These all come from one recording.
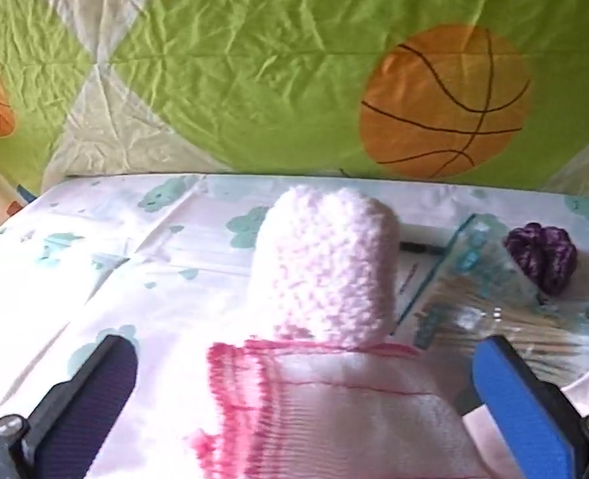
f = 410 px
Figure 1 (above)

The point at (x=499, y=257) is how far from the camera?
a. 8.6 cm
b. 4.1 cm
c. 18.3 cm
c
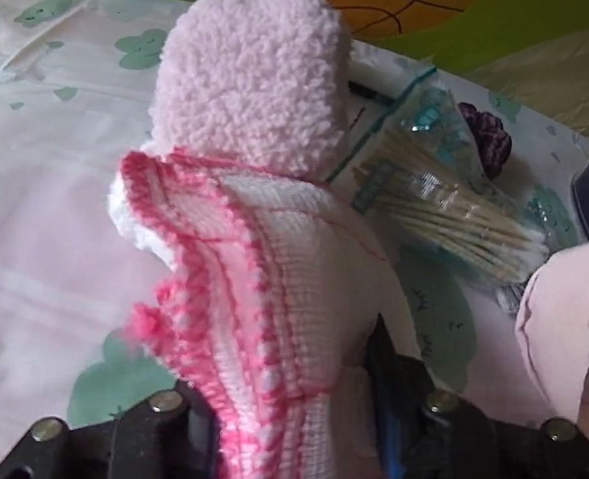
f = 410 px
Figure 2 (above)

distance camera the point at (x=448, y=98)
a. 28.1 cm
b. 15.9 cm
b
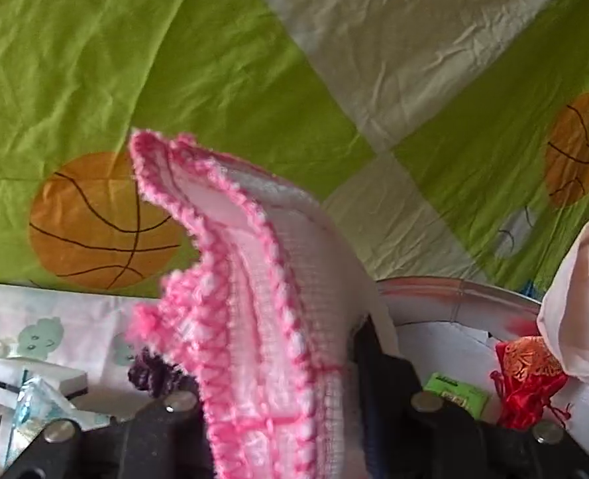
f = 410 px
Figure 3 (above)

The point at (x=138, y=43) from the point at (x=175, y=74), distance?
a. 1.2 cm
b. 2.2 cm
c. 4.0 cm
c
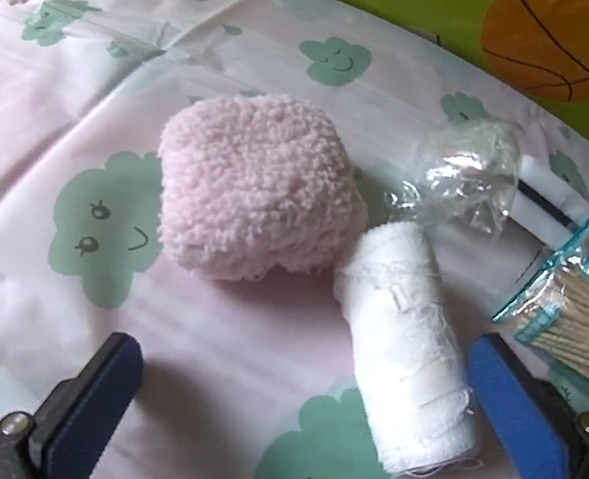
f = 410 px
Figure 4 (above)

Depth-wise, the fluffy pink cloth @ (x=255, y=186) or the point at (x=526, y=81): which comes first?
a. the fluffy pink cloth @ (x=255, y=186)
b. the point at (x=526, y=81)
a
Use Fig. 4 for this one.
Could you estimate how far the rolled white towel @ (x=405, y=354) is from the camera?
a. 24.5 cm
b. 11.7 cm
b
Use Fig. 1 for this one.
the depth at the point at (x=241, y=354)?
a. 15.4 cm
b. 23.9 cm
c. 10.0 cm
a
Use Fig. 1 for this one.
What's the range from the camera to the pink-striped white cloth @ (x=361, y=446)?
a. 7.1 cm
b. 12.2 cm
b
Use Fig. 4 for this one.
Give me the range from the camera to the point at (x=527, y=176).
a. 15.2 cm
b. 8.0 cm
a
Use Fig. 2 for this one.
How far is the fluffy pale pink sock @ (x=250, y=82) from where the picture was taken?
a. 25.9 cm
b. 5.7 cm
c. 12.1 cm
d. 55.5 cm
c
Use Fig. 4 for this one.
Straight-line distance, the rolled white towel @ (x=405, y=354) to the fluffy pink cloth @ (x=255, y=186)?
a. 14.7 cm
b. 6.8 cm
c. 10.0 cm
b
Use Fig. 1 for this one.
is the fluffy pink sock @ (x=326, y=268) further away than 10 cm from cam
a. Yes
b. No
a
